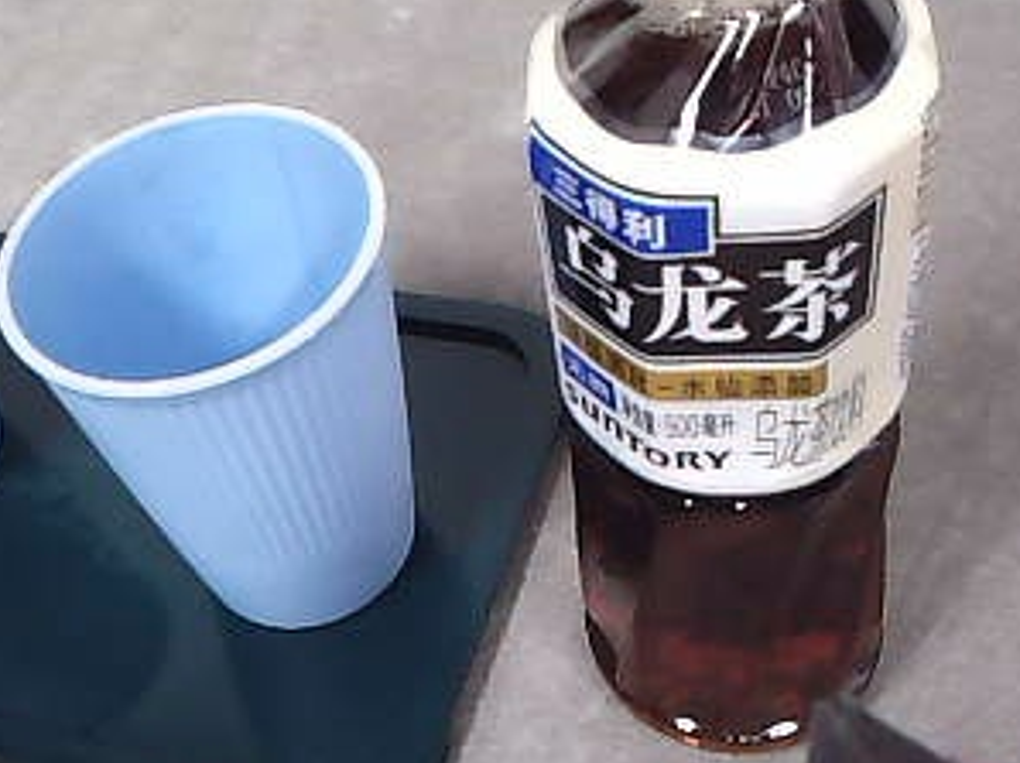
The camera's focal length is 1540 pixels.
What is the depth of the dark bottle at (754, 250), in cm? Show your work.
Actual span ≈ 5.7 cm
Edge pixels: (543, 236), (919, 261)
Span in the image = √((919 − 543)² + (261 − 236)²) = 377 px
Depth = focal length × actual span ÷ span in the image = 1540 × 5.7 ÷ 377 = 23.3 cm
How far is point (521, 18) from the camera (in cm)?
51.7
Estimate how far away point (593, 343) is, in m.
0.252
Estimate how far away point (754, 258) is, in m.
0.222
